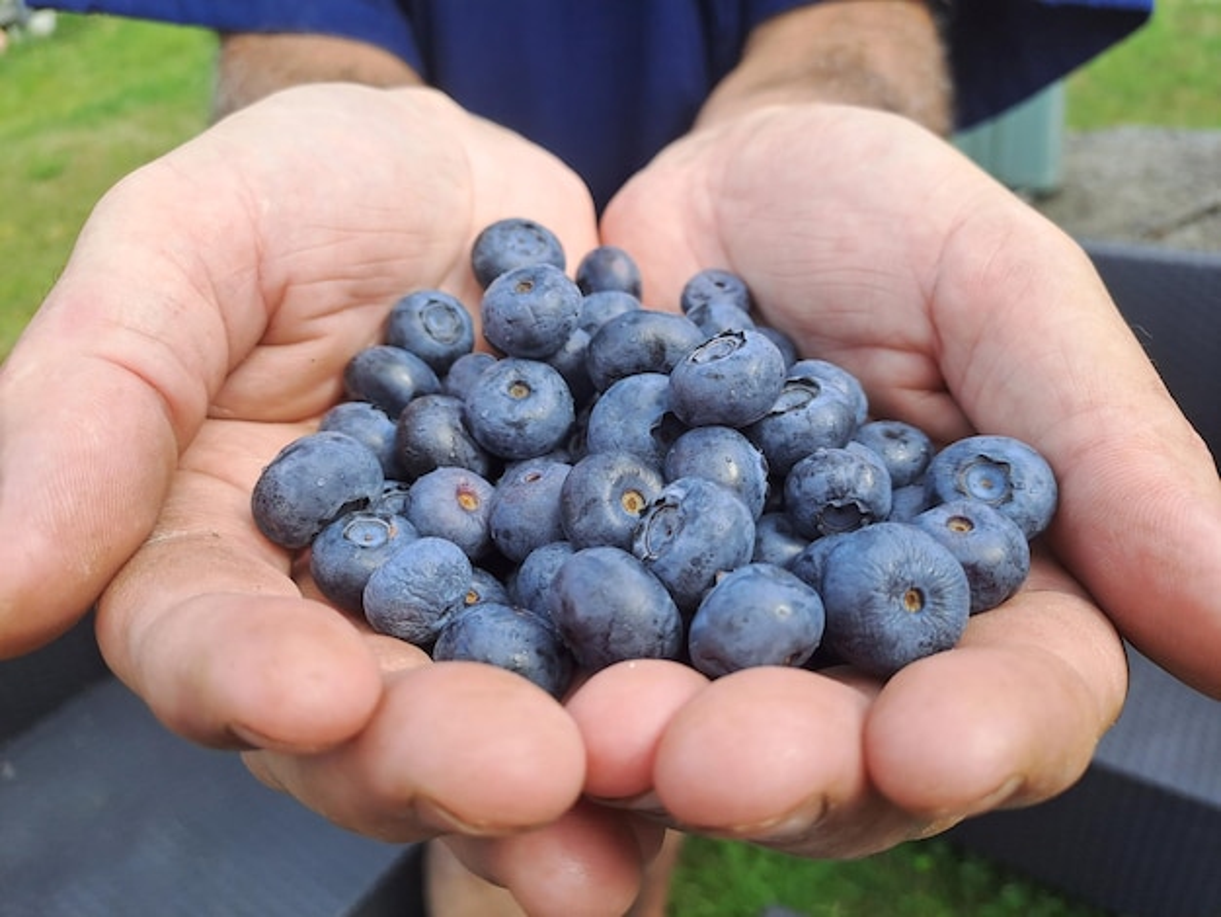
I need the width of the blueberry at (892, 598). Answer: about 1.6 centimetres
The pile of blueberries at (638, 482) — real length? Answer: about 9.1 centimetres
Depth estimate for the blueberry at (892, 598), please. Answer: about 18.7 centimetres
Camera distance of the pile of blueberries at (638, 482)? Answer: about 20.8 centimetres
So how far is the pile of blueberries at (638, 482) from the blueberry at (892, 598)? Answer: about 3.6 centimetres
